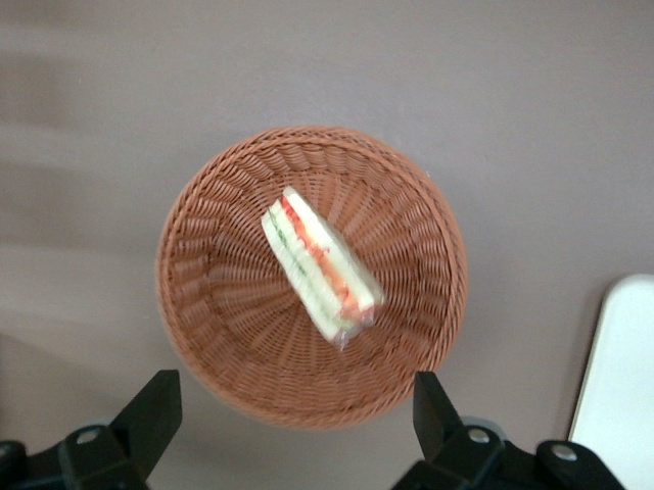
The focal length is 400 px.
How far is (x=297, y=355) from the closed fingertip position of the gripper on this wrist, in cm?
27.1

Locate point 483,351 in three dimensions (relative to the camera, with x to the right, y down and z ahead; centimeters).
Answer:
(17.0, 11.2, 43.6)

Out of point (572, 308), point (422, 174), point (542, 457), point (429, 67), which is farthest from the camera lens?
point (572, 308)

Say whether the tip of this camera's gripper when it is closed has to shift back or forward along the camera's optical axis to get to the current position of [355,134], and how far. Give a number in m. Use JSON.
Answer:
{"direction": "forward", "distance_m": 0.184}

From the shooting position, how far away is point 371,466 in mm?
461

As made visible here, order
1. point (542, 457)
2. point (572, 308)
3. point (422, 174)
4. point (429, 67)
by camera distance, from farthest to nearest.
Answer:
1. point (572, 308)
2. point (429, 67)
3. point (422, 174)
4. point (542, 457)

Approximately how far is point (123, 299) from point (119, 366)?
0.263 feet

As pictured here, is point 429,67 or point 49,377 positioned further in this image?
point 49,377

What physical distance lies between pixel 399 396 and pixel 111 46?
449 millimetres

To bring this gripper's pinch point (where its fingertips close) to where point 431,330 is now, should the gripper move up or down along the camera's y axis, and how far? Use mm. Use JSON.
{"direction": "down", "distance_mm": 26}

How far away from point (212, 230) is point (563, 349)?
15.73 inches

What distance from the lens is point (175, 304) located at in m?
0.385

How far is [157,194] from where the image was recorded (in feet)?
1.362

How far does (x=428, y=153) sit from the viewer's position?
40.3 centimetres

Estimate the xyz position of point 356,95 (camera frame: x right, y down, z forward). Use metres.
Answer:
(0.026, -0.155, 0.396)

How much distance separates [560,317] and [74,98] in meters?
0.561

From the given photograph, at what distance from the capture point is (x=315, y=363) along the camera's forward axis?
427 millimetres

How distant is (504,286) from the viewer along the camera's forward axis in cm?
42.4

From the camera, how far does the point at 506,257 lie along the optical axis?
41.9 centimetres

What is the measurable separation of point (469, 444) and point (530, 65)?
0.404 meters

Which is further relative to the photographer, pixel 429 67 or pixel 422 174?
pixel 429 67

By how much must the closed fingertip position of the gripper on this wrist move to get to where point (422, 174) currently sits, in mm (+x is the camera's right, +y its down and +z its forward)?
(95, -120, 188)

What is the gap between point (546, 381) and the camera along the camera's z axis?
1.442 feet

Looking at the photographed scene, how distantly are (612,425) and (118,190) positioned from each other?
60.2 centimetres

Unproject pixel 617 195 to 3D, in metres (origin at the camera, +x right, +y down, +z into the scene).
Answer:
(0.297, -0.057, 0.407)

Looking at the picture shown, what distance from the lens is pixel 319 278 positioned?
1.031 feet

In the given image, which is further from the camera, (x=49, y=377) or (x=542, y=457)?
(x=49, y=377)
